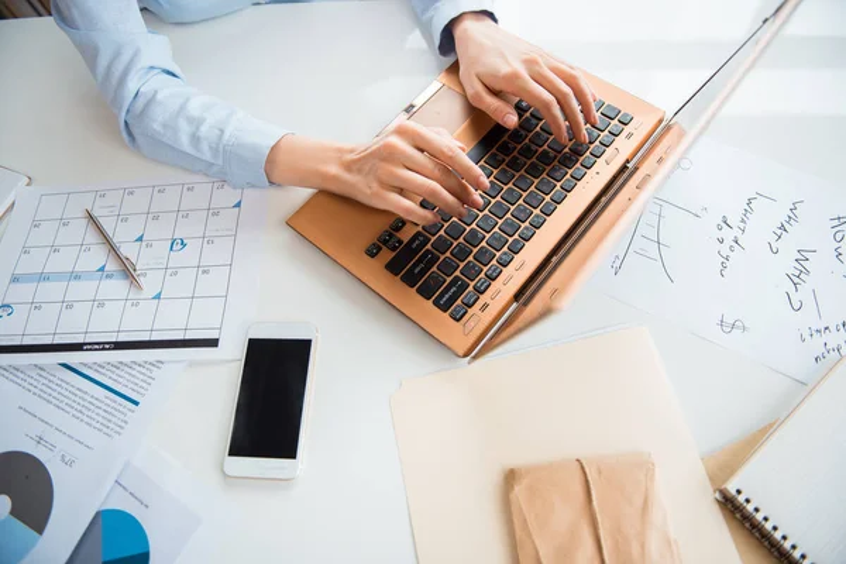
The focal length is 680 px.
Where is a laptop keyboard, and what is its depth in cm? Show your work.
Position in the image: (505, 210)
Opposite edges: (409, 286), (612, 106)
Apparent size = √((612 − 409)² + (286 − 106)²) = 271 px
True size ≈ 26.1 cm
Depth = focal length × true size ÷ apparent size = 680 × 26.1 ÷ 271 = 65.5 cm
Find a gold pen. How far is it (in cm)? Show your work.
Position in the image: (116, 250)
Opposite edges: (86, 207), (143, 288)
Apparent size = √((143 − 86)² + (288 − 207)²) = 99 px
True size ≈ 10.0 cm
Depth = focal length × true size ÷ apparent size = 680 × 10.0 ÷ 99 = 68.7 cm
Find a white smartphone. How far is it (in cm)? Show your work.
Position in the image: (272, 402)
Opposite edges: (257, 477), (288, 323)
Apparent size = √((288 − 257)² + (477 − 323)²) = 157 px
True size ≈ 14.3 cm
Depth = focal length × true size ÷ apparent size = 680 × 14.3 ÷ 157 = 61.9 cm
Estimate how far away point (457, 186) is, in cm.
64.8
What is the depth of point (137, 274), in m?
0.689
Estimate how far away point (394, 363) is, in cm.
62.7
